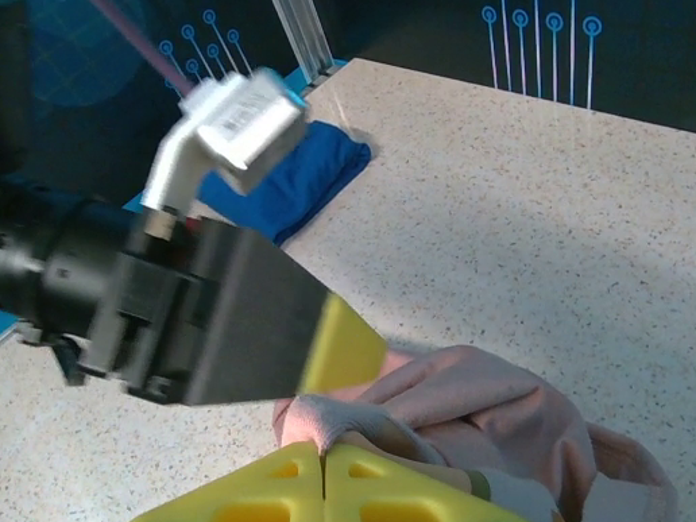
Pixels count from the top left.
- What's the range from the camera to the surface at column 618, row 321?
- 0.383 metres
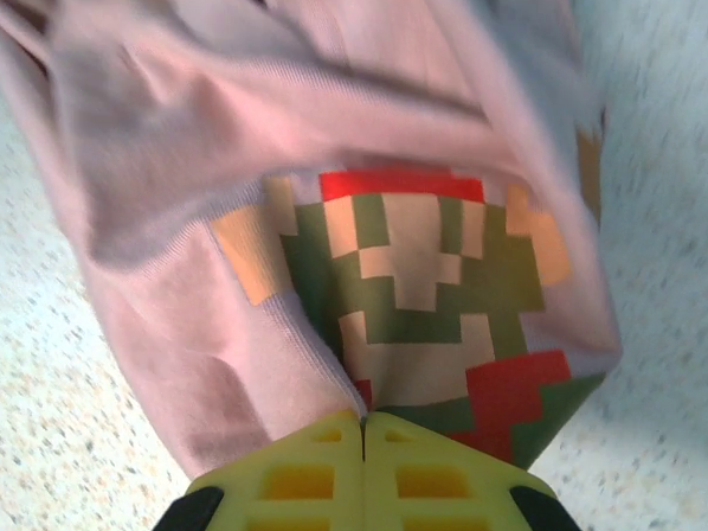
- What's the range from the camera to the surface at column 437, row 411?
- 0.101 metres
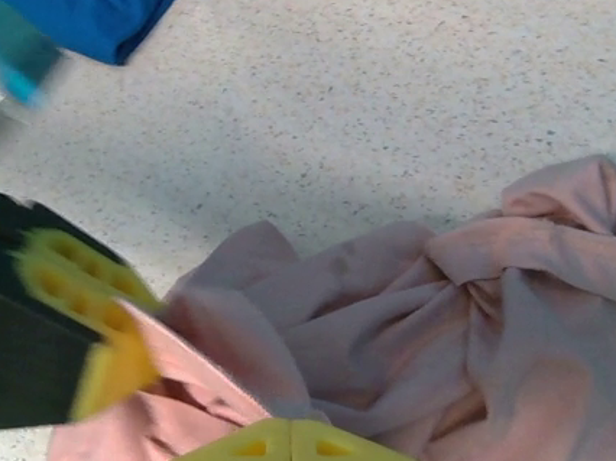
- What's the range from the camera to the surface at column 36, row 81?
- 0.132 metres
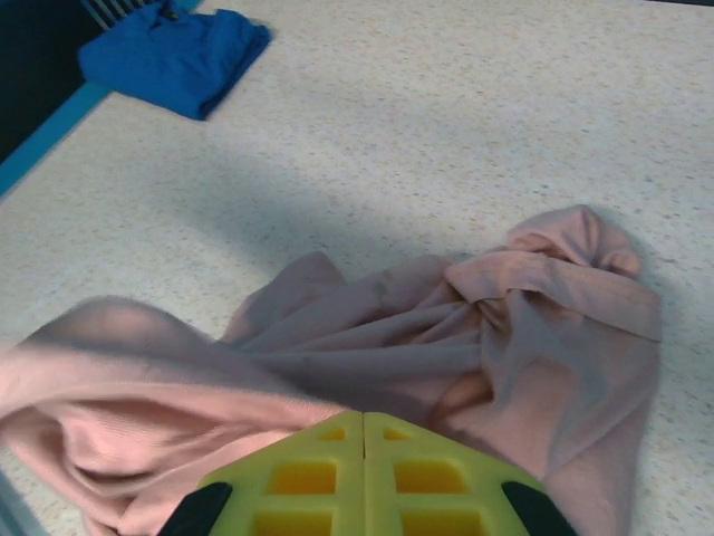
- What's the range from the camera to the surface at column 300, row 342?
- 0.272 metres
